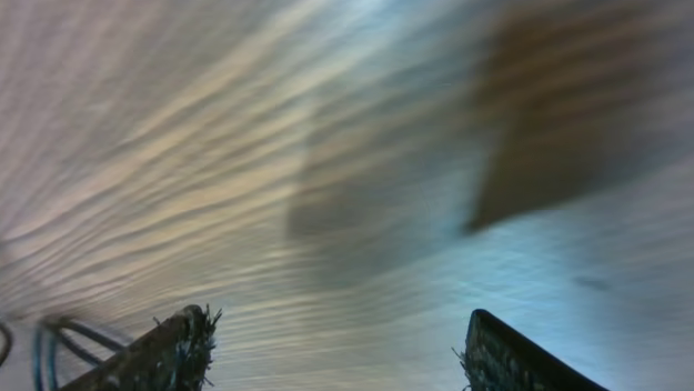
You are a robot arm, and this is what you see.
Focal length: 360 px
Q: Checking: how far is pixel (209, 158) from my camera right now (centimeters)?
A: The depth is 13.4 cm.
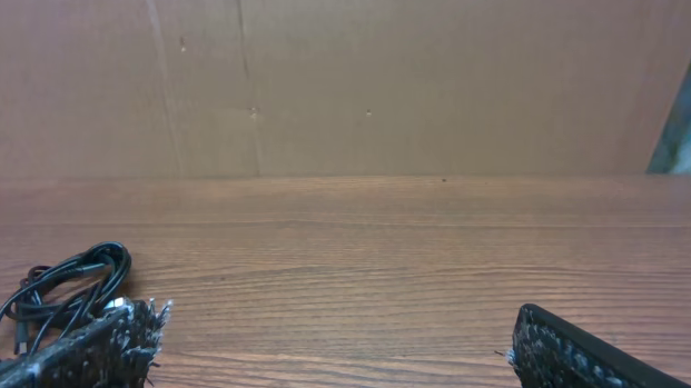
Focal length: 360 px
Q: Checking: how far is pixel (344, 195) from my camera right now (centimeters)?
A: The depth is 57.1 cm.
